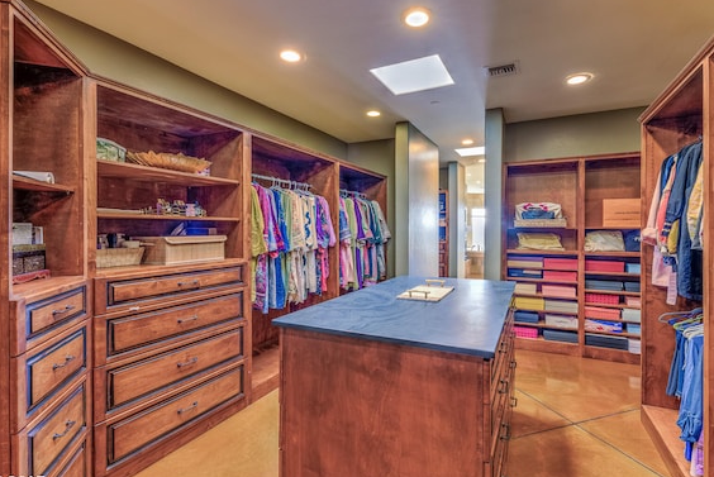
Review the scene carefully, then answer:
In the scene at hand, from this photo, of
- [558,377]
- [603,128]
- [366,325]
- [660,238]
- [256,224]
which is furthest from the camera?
[603,128]

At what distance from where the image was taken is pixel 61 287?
142cm

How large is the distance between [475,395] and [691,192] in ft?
5.05

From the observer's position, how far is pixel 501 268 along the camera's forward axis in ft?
12.9

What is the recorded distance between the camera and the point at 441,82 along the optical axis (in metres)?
3.19

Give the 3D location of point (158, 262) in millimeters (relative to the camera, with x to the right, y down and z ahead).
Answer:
(-1234, 149, 2127)

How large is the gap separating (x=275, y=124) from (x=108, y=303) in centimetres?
267

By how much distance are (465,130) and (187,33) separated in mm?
3598

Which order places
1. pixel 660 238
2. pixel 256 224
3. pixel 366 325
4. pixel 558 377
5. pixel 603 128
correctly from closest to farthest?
pixel 366 325
pixel 660 238
pixel 256 224
pixel 558 377
pixel 603 128

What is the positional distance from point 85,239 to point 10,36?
86cm

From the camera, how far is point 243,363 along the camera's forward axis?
8.22ft

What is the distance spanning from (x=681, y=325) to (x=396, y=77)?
266 centimetres

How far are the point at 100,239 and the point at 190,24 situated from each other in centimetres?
142

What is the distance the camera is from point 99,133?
2.16 metres

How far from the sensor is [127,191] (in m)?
2.31

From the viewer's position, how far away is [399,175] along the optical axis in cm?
438

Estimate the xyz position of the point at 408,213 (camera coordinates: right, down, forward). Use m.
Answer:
(0.62, -0.31, 4.36)

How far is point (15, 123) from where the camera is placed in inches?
62.1

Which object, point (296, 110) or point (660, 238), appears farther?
point (296, 110)

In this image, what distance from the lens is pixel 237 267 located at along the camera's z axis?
2470mm

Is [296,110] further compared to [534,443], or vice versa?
[296,110]

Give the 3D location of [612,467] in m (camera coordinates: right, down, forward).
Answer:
(1.40, 1.26, 2.03)
